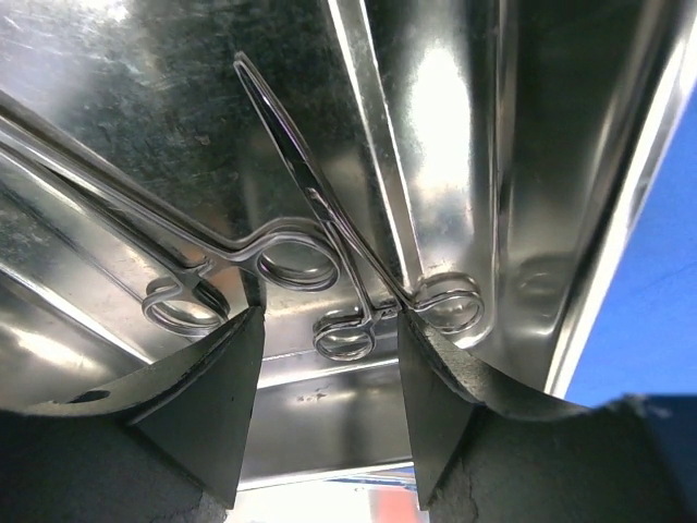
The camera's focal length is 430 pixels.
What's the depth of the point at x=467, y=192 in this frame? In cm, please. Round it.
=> ~12 centimetres
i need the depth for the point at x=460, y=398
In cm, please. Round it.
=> ~7 centimetres
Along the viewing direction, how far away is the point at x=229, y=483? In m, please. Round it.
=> ~0.11 metres
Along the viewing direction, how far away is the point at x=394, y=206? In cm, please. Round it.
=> ~12 centimetres
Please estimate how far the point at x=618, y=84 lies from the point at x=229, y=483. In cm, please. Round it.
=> ~13 centimetres
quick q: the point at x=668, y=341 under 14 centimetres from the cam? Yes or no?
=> No
